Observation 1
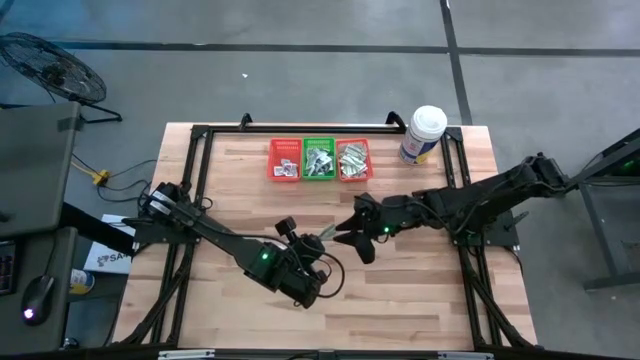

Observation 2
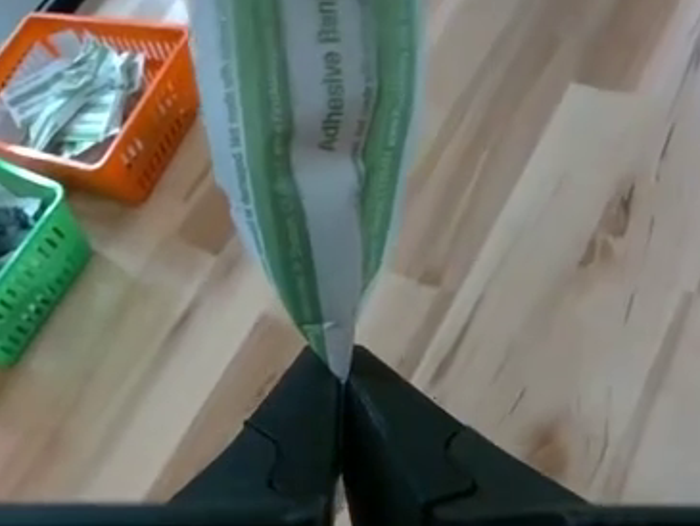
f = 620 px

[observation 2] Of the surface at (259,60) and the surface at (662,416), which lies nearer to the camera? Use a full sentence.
Of the surface at (259,60) and the surface at (662,416), the camera is closer to the surface at (259,60).
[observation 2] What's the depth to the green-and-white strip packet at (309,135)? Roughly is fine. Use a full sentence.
By my estimate, the green-and-white strip packet at (309,135) is 3 in from the camera.
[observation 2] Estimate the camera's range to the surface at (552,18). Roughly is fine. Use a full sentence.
The surface at (552,18) is at a depth of 15 in.
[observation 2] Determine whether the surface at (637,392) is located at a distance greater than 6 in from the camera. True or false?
True.
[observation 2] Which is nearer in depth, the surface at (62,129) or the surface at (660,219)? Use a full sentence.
Measured from the camera, the closer of the surface at (62,129) and the surface at (660,219) is the surface at (660,219).
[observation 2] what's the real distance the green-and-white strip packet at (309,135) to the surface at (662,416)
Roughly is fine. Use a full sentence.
The distance from the green-and-white strip packet at (309,135) to the surface at (662,416) is 9 in.
